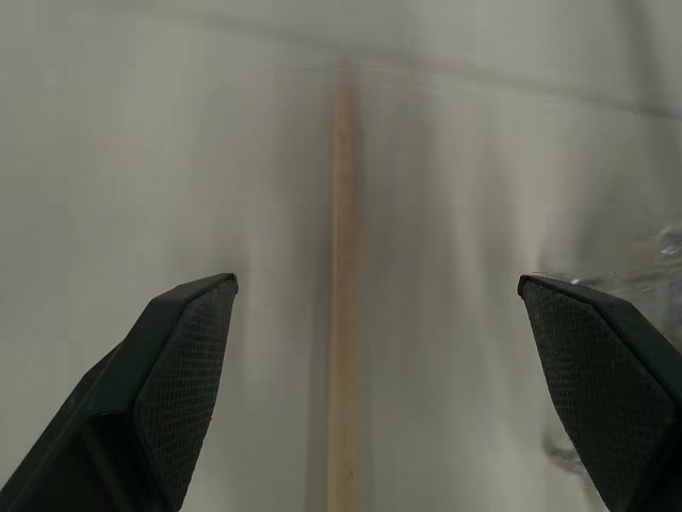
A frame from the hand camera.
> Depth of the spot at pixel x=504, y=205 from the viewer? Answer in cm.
14.7 cm or so.
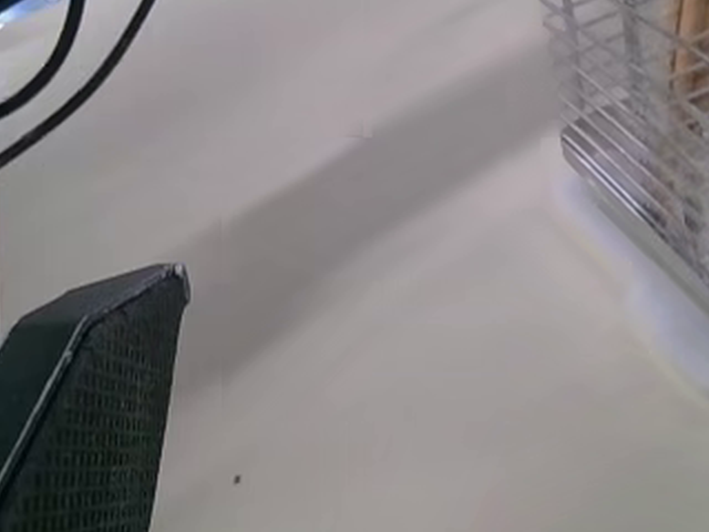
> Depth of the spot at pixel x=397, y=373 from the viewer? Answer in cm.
31.3 cm or so.
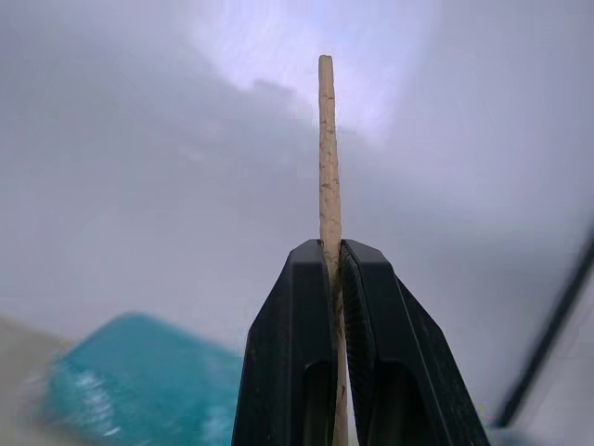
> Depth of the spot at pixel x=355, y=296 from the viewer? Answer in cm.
7.3 cm or so.
